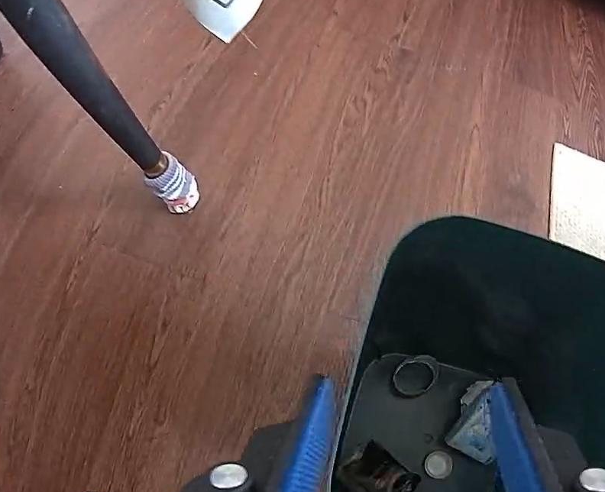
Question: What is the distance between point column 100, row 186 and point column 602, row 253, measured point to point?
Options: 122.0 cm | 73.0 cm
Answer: 73.0 cm

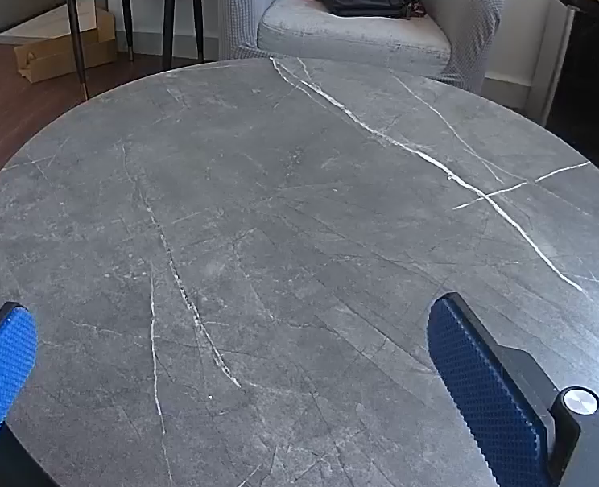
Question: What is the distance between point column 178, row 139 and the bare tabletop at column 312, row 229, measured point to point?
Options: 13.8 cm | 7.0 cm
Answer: 13.8 cm

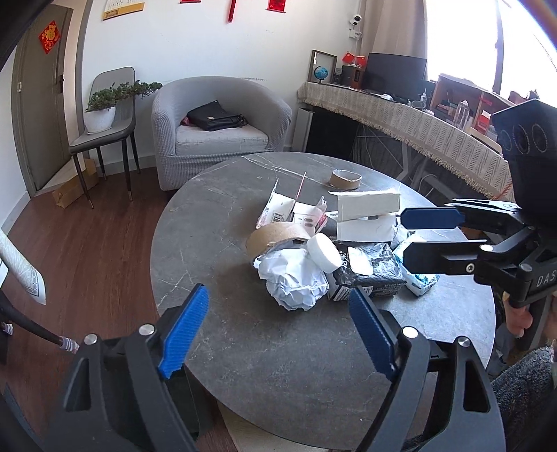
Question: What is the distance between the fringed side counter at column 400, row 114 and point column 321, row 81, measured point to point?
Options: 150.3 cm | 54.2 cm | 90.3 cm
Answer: 90.3 cm

